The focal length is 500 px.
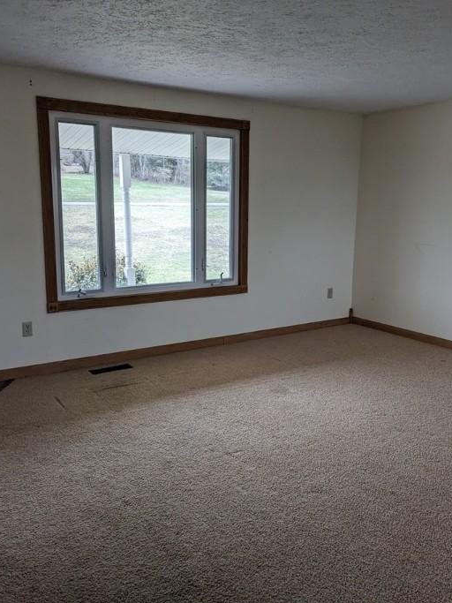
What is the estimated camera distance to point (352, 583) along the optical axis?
1.88m

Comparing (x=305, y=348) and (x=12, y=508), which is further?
(x=305, y=348)

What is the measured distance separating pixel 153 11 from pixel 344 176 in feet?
11.6

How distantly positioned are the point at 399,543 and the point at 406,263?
3703 mm

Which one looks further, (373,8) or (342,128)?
(342,128)

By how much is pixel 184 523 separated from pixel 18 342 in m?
2.41

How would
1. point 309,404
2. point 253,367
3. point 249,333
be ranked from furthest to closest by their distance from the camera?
1. point 249,333
2. point 253,367
3. point 309,404

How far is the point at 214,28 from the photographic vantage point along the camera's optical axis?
2.72m

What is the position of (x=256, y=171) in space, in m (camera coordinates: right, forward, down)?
(0.31, 4.95, -1.30)

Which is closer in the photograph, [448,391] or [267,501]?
[267,501]

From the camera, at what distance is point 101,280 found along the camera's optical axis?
4.34 m

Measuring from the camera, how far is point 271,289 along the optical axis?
529 cm

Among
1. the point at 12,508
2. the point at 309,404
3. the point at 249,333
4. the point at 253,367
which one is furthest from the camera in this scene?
the point at 249,333

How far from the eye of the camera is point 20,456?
9.31ft

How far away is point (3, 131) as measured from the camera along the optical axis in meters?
3.72

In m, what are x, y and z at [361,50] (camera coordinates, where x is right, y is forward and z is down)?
(0.85, 3.09, -1.58)

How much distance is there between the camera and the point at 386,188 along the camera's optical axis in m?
5.41

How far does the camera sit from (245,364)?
14.6 ft

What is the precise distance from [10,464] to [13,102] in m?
2.60

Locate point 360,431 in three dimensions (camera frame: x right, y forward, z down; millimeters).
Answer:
(853, 3133, 822)

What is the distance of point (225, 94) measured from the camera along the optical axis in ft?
14.8

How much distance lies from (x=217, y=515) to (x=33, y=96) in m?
3.26

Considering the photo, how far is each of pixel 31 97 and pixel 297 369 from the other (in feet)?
9.97
